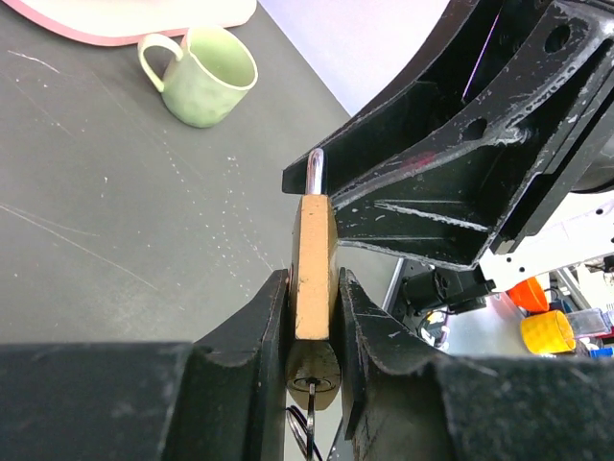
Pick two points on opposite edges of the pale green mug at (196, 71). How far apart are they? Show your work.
Real span ~ 11.1 cm
Opposite edges: (161, 93), (241, 43)
Apparent span = sqrt((241 - 161)**2 + (93 - 43)**2) = 94 px
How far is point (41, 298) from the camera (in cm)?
29.7
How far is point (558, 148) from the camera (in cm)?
12.8
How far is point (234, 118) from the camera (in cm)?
52.2
